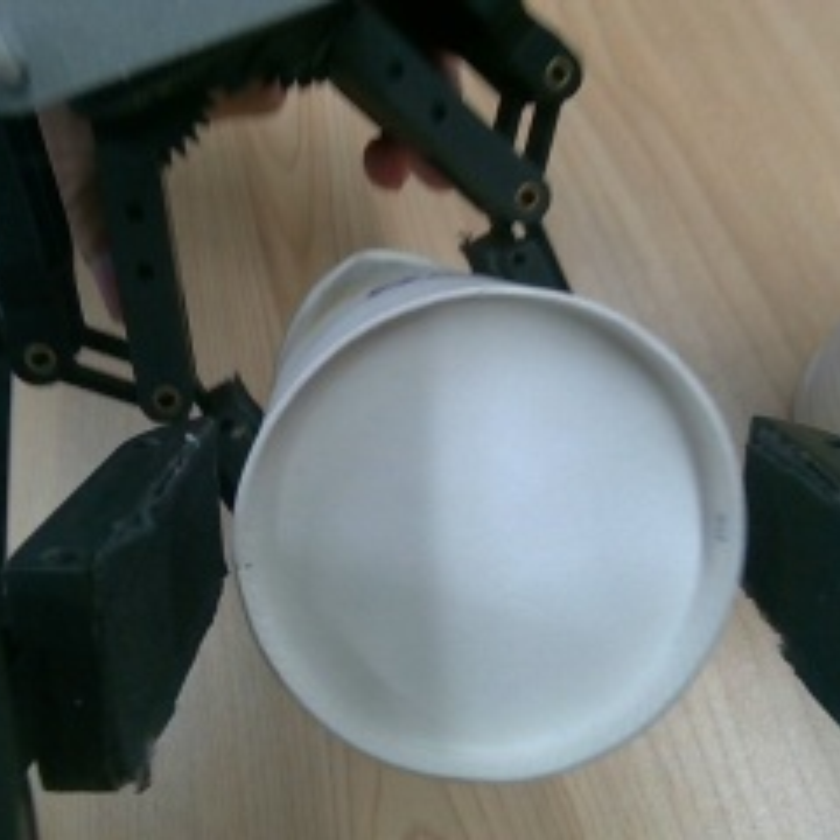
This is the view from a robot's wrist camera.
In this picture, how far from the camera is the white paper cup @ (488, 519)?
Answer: The white paper cup @ (488, 519) sits about 9cm away.
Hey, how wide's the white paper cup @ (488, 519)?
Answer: Roughly 6cm.
